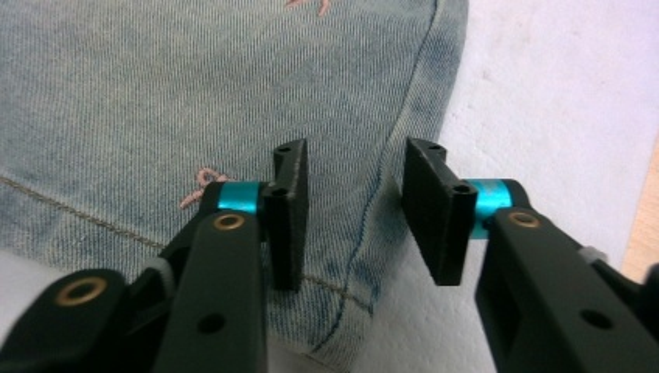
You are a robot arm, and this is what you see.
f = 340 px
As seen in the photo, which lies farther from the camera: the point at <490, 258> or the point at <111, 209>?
The point at <111, 209>

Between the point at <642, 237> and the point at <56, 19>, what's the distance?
21.6 cm

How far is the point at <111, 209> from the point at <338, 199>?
6.8 cm

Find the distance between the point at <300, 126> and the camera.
11.3 cm

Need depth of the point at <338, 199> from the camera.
10.3 cm

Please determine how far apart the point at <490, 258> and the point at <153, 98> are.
11.1 cm

